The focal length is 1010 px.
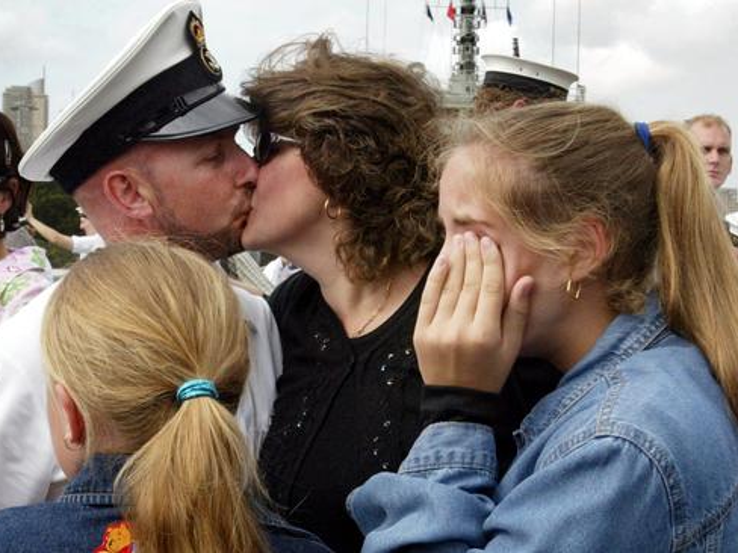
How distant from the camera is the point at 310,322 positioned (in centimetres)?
248

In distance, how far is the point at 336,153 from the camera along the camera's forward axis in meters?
2.36

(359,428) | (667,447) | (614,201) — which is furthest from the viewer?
(359,428)

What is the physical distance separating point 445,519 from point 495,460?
17cm

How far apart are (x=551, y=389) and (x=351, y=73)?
923 millimetres

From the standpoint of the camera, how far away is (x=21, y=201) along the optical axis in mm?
3411

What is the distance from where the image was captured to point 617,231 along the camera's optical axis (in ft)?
5.80

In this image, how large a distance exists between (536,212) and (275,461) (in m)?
0.88

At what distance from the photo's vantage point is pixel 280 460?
7.35 ft

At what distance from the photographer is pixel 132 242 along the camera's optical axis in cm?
193

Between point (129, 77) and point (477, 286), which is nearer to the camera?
point (477, 286)

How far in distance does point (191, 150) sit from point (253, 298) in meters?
0.40

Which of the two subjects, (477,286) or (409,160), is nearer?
(477,286)

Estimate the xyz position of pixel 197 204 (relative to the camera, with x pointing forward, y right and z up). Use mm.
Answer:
(2395, -407, 170)

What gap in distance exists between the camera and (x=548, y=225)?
174cm

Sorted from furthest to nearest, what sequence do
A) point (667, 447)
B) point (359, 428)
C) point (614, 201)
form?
point (359, 428)
point (614, 201)
point (667, 447)

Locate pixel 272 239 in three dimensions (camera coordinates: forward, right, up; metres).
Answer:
(2.46, -0.23, 0.09)

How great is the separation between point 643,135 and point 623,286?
0.29m

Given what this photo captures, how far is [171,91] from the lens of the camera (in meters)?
2.42

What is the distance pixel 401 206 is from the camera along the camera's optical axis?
2.39 metres

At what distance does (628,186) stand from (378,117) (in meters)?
0.81

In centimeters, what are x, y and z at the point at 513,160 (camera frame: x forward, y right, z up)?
(178, 25, 20)

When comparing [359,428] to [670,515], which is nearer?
[670,515]
